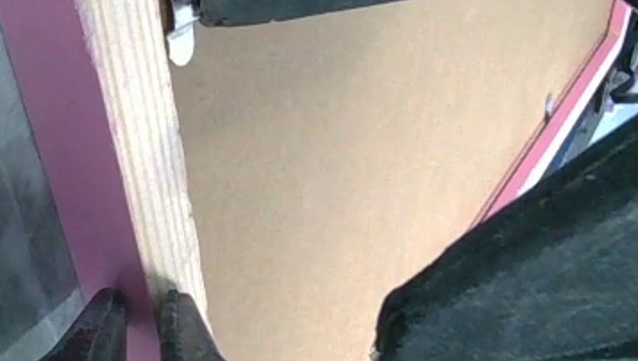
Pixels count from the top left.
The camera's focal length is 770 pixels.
the spot at (268,329) depth value:
8.5 inches
distance from camera to the spot at (292,92):
7.5 inches
depth excess of the spot at (231,344) over the spot at (392,302):
4.6 inches
